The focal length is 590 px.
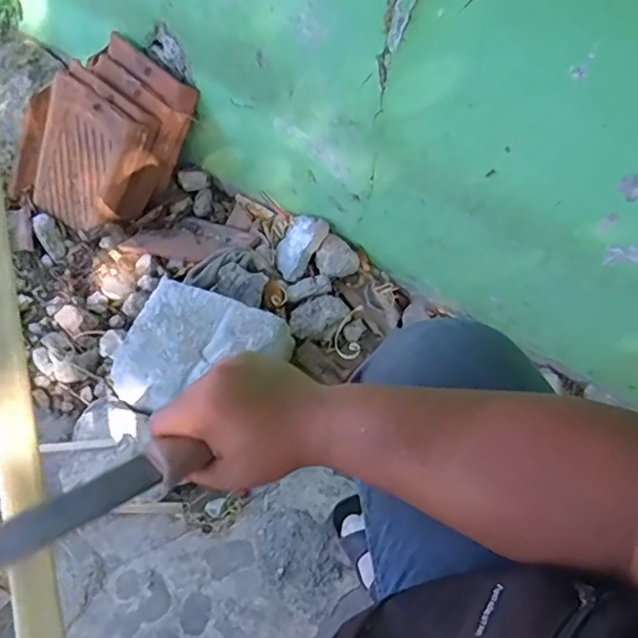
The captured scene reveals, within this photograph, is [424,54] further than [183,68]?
No

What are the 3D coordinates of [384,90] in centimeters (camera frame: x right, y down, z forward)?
(7.8, -27.4, 71.3)

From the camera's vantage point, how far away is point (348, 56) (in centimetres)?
70.8

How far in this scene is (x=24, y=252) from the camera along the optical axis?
3.369 feet

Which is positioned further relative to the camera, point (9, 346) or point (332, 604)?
point (332, 604)

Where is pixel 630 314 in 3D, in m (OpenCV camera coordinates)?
(0.388, -0.005, 0.739)

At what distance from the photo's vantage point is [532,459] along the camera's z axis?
353 millimetres

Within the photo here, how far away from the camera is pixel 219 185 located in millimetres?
1109

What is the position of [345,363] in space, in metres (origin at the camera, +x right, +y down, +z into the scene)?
(0.041, 0.067, 0.895)

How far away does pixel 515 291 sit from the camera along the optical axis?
82.2 cm

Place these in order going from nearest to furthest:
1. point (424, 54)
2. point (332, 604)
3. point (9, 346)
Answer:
1. point (9, 346)
2. point (424, 54)
3. point (332, 604)

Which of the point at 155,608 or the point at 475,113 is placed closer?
the point at 475,113

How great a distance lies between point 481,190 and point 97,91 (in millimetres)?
608

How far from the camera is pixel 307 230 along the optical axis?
96.5 cm

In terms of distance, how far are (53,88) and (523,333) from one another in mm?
826

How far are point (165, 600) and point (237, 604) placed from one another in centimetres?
9.4

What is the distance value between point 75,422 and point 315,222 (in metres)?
0.478

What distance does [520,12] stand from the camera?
56.9 cm

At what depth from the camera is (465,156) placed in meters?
0.716

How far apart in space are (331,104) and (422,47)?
17.2 cm

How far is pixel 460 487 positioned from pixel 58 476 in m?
0.644

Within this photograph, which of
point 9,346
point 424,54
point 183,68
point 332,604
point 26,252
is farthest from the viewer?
point 26,252

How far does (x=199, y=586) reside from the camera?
0.772 metres
